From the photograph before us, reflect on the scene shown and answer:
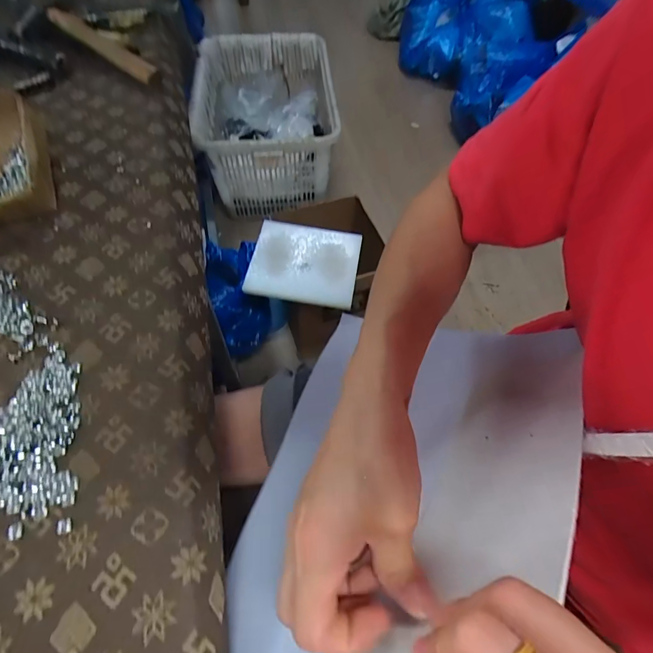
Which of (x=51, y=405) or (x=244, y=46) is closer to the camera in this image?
(x=51, y=405)

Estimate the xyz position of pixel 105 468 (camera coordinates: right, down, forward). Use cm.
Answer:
(-15.8, 10.1, 27.2)

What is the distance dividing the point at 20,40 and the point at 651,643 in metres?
0.936

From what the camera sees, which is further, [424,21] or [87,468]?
[424,21]

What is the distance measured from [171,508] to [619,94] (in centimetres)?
36.2

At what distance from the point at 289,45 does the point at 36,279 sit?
56.20 inches

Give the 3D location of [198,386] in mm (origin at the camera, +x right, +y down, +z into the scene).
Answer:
(-106, 50, 316)

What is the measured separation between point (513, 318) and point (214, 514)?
3.963ft

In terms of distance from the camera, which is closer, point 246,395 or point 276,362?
point 246,395

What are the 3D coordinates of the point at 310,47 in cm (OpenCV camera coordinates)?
(-6.1, -104.3, 142.7)

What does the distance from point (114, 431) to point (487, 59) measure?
1987 mm

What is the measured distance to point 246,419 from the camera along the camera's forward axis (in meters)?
0.423

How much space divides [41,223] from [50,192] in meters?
0.032

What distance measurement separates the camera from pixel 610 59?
20.5 cm

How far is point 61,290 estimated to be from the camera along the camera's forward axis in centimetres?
34.4

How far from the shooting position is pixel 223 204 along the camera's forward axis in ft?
4.158

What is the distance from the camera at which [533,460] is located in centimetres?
26.4

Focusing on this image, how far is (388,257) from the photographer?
32.6 centimetres

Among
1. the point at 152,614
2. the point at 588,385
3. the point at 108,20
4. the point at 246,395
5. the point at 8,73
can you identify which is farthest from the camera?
the point at 108,20

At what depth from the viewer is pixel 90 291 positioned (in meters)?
0.347

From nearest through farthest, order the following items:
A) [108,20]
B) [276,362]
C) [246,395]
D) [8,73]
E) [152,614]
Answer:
[152,614], [246,395], [8,73], [108,20], [276,362]

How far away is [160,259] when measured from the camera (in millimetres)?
363

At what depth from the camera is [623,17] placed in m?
0.201
